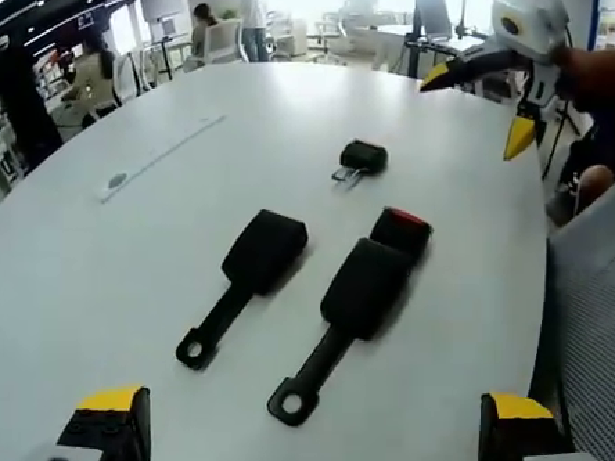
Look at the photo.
Between point column 154, row 227 and point column 337, row 445, the one more in the foreground is point column 337, row 445.
From the camera's viewpoint, the closer of point column 276, row 177 and point column 442, row 205 is point column 442, row 205.
The distance separating point column 442, row 205 and point column 83, row 356 is roughly 0.41 meters.
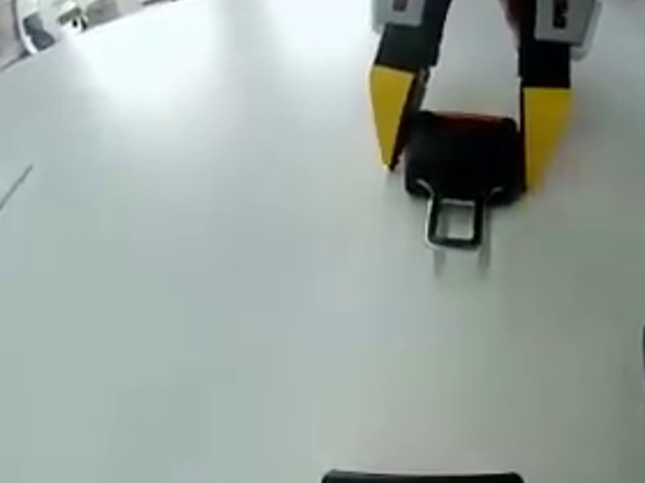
Between point column 68, row 72 and point column 33, row 474, the one more in the foreground is point column 33, row 474.
From the camera's viewpoint, the closer of point column 539, row 412 and point column 116, row 63 is point column 539, row 412.
The distance separating point column 539, row 412 and point column 33, row 474 is roughly 0.18 meters.
